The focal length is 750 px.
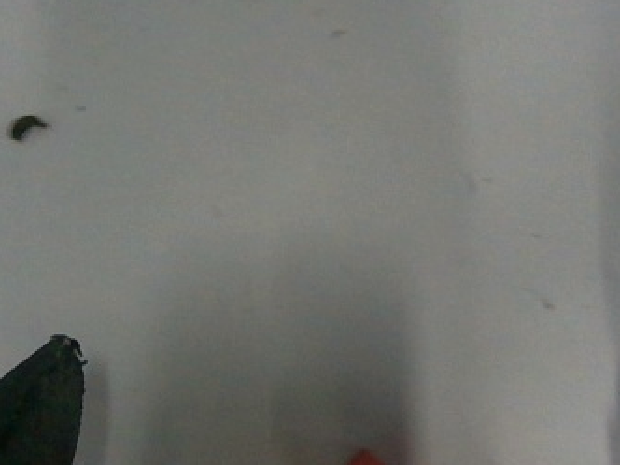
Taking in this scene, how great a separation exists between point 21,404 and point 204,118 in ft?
0.202

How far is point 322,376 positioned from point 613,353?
0.049 meters

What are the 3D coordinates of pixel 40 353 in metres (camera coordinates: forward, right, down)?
(0.095, -0.034, 0.015)

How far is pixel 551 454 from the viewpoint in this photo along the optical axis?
123mm

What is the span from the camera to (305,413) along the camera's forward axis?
121mm

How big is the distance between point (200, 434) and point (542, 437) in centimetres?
5.6

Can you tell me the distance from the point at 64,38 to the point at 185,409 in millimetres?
68

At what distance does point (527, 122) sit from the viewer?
131mm

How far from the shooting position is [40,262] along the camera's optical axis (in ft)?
0.416

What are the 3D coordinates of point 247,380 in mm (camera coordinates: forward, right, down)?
(122, -10, 24)

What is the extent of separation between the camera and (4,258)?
0.127 metres

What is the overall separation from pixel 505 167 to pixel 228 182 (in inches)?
1.89

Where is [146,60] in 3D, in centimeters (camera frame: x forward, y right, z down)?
(13.2, -2.9, -3.0)

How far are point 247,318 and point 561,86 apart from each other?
6.9 centimetres

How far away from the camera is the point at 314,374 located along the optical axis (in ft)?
0.401

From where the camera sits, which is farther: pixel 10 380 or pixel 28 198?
pixel 28 198

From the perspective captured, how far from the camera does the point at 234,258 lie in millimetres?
126

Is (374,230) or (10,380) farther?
(374,230)

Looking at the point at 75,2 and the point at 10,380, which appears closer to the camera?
the point at 10,380

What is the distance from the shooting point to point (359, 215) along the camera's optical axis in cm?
12.8

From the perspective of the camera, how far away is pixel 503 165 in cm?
13.0
